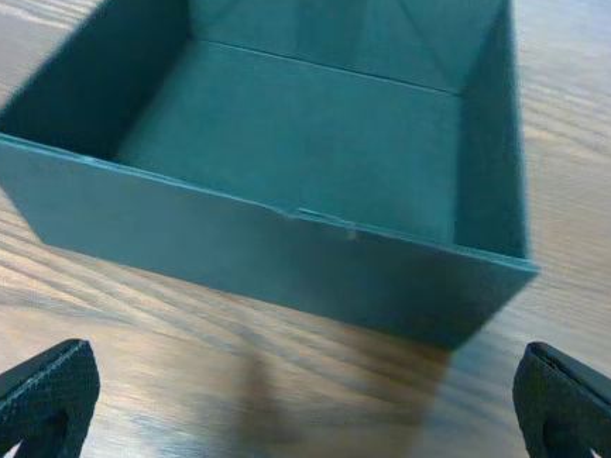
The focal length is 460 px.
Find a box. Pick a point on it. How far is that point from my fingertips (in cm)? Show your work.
Where the fingertips would meet: at (298, 366), depth ≈ 9.5 cm
Box: at (253, 143), depth ≈ 27.1 cm
Ahead = object depth - fingertip depth = 27.1 - 9.5 = 17.6 cm
Right of the fingertips ≈ -2.8 cm
Down from the fingertips ≈ -7.0 cm
Straight-line distance = √(ahead² + right² + down²) = √(17.6² + (-2.8)² + (-7.0)²) = 19.1 cm
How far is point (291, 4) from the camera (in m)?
0.29
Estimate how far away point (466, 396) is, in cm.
19.8
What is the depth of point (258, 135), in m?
0.28
